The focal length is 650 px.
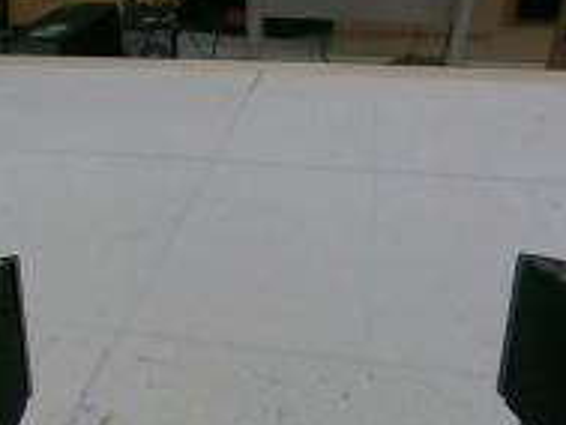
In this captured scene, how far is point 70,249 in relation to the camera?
0.239 m

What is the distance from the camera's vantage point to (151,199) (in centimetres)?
27.5

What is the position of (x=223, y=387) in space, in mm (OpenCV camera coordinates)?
(-17, 49, 178)

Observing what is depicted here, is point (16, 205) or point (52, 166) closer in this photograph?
point (16, 205)

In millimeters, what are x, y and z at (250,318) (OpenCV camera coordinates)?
(-11, 34, 206)

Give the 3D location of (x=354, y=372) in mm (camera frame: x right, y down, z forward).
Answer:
(20, 46, 186)

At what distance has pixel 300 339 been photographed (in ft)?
0.648

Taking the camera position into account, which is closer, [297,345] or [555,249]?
[297,345]

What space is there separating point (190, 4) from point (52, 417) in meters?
2.742

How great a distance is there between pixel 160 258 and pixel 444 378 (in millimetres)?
107

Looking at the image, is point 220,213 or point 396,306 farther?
point 220,213

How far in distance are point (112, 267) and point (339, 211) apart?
0.095m

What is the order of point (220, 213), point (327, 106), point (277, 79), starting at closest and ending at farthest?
point (220, 213) < point (327, 106) < point (277, 79)

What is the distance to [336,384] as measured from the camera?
0.182 meters

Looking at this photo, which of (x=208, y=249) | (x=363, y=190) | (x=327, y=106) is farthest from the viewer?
(x=327, y=106)

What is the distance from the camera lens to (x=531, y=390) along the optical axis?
9.4 cm

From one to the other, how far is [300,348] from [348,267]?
0.155ft

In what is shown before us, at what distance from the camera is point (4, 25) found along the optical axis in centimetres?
283.8

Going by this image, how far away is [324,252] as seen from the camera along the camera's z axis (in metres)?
0.240

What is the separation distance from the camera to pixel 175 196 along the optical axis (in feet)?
0.907

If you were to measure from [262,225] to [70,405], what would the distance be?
11.1 centimetres

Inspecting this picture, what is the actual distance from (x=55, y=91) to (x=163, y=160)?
0.128 metres

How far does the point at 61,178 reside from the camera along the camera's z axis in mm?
291
